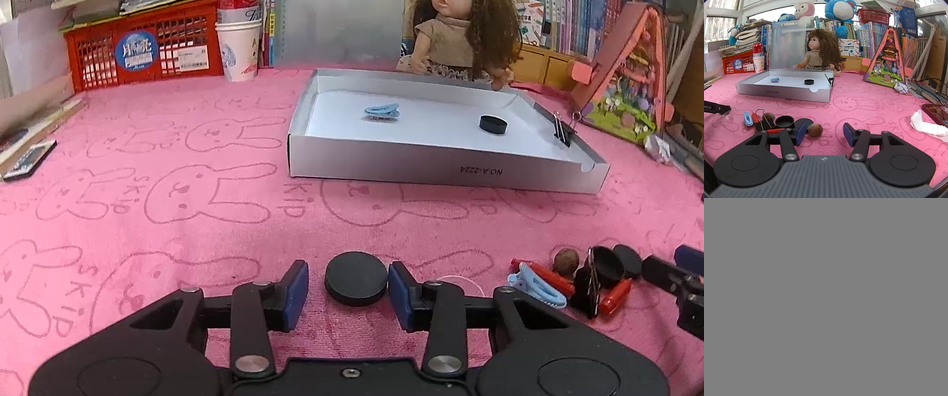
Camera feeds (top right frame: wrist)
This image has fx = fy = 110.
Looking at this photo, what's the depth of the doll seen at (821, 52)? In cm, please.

49.8cm

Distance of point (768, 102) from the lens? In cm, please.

25.7cm

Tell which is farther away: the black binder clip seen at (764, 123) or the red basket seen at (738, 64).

the red basket

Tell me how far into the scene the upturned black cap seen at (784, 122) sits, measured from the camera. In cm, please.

18.7cm

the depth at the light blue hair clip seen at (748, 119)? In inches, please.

7.0in

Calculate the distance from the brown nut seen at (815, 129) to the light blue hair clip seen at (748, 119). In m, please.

0.132m

